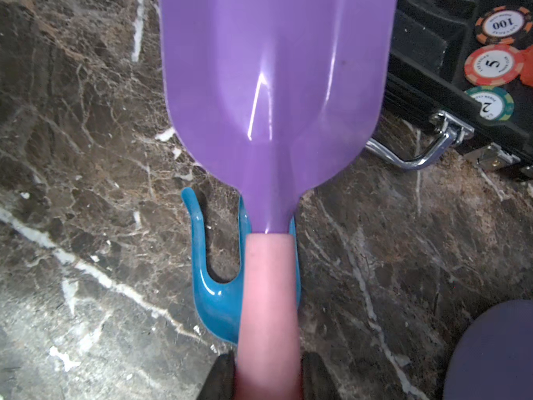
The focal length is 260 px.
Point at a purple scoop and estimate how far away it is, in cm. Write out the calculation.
Position in the image: (274, 43)
Opposite edges: (167, 102), (381, 102)
Size in pixels = 381 - 167 = 214 px
Physical size ≈ 7.0 cm
Depth = focal length × physical size / size in pixels = 260 × 7.0 / 214 = 8.5 cm
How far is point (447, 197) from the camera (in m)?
0.223
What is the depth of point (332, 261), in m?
0.195
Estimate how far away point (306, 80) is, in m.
0.090
